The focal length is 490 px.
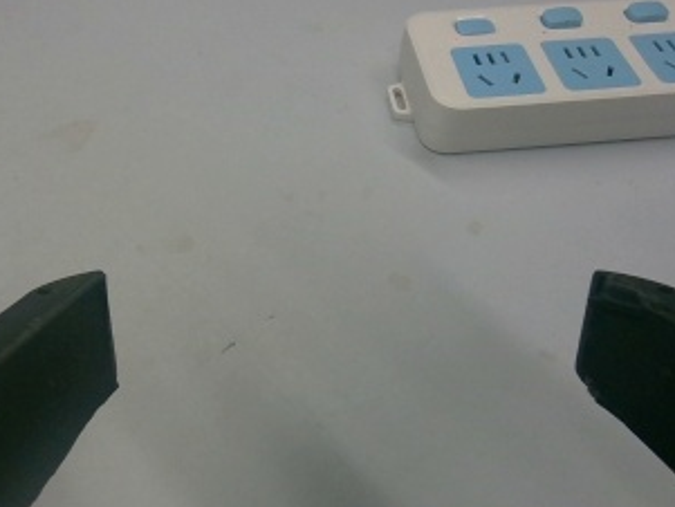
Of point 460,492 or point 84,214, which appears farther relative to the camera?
point 84,214

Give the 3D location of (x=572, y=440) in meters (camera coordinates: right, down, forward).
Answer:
(0.077, 0.062, 0.165)

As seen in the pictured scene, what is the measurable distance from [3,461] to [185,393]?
106mm

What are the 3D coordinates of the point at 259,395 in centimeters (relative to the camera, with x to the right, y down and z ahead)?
(-2.7, 4.9, 16.6)

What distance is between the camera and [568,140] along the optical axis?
0.759ft

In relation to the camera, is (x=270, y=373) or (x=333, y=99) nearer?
(x=270, y=373)

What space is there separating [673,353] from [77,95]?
0.267m

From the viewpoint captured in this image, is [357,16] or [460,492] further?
[357,16]

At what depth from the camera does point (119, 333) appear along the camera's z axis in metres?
0.175

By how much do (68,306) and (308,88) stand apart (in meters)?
0.203

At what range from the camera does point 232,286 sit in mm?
189

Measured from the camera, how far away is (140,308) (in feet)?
0.594

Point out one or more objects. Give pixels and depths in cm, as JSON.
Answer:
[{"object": "power strip", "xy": [593, 72], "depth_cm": 22.0}]

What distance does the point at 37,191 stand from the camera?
0.208 meters

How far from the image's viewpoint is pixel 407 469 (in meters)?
0.157

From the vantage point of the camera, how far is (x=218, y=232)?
0.662ft

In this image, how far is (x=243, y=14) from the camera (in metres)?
0.284

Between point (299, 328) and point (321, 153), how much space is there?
0.088m
